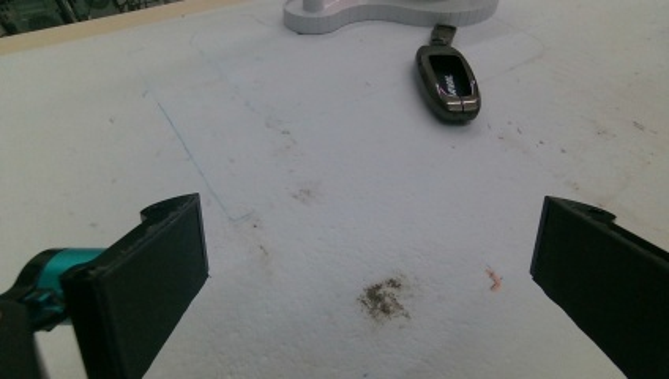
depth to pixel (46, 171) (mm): 199
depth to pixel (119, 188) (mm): 192
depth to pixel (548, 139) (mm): 234
